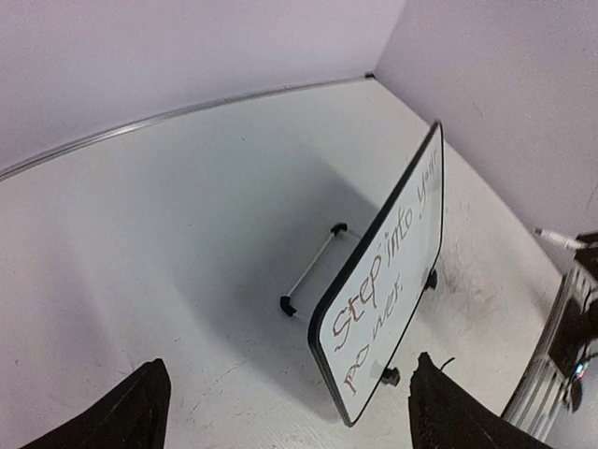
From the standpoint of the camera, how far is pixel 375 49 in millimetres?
771

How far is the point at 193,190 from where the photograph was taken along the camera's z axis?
0.440 m

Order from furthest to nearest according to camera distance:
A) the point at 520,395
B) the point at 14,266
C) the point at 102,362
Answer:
the point at 520,395 > the point at 14,266 > the point at 102,362

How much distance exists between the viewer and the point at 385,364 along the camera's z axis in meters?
0.322

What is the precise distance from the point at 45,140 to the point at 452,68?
87.1cm

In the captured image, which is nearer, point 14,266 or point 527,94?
point 14,266

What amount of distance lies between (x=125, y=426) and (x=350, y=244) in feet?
1.358

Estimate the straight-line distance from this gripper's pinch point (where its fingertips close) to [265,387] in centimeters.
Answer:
25.7

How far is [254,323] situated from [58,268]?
0.255m

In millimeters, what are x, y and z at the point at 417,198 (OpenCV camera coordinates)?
(118, -19, 283)

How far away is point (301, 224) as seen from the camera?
1.488 feet

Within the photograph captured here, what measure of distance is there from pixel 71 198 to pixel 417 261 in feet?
1.508

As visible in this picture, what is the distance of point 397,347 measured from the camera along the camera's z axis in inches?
14.78

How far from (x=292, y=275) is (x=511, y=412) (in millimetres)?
401

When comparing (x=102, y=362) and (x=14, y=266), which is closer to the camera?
(x=102, y=362)

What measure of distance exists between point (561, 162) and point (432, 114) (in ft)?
1.159

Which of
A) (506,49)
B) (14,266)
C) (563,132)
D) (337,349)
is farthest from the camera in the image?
(506,49)

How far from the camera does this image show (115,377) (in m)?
0.273

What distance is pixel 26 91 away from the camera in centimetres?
32.7

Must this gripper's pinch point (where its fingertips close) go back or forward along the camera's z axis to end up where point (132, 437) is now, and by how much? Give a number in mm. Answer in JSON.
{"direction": "back", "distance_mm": 24}

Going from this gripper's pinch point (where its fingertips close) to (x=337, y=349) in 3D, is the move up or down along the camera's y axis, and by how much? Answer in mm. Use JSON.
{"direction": "down", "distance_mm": 33}

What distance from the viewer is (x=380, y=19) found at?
0.683 m

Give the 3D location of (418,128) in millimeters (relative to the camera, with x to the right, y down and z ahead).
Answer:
(307, -220, 710)

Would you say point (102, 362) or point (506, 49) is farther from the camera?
point (506, 49)

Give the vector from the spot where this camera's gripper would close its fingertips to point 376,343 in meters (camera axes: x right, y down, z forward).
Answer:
(0.077, 0.061, 0.174)

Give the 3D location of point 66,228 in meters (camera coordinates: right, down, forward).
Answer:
(-0.298, 0.012, 0.351)

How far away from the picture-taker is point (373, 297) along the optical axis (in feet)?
0.766
